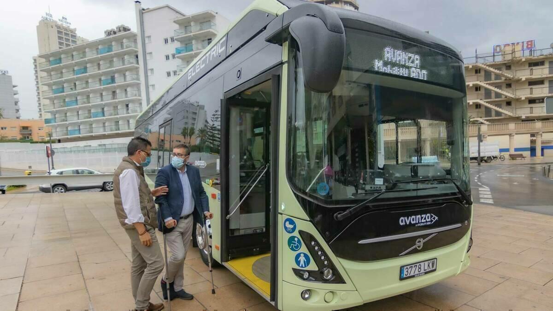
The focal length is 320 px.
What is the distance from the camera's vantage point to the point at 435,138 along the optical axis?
346 centimetres

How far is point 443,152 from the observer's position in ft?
11.3

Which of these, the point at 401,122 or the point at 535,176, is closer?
the point at 401,122

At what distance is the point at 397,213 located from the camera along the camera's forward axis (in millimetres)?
2977

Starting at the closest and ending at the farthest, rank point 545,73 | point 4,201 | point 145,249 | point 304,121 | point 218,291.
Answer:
point 304,121 → point 145,249 → point 218,291 → point 4,201 → point 545,73

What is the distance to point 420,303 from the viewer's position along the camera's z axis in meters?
3.85

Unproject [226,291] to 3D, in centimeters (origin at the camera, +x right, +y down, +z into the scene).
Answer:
(-66, 178, 421)

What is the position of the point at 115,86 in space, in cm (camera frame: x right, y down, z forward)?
(-2943, -1255, 5862)

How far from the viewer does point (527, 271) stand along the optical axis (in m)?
4.84

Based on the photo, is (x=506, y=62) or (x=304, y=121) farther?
(x=506, y=62)

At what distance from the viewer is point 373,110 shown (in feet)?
9.93

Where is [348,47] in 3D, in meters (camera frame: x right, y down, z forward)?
(0.64, -0.96, 2.86)

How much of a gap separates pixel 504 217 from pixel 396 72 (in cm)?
822

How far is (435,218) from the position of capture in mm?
3211

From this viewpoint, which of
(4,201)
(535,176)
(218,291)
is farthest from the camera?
(535,176)

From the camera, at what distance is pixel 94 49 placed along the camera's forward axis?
61.2m

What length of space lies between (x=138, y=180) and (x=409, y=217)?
2671 mm

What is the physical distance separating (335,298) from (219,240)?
202 cm

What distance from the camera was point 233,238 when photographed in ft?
14.0

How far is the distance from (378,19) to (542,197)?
13.9m

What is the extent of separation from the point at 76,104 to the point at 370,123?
72727 millimetres

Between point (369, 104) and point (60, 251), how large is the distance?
20.9ft

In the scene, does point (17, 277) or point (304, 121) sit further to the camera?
point (17, 277)
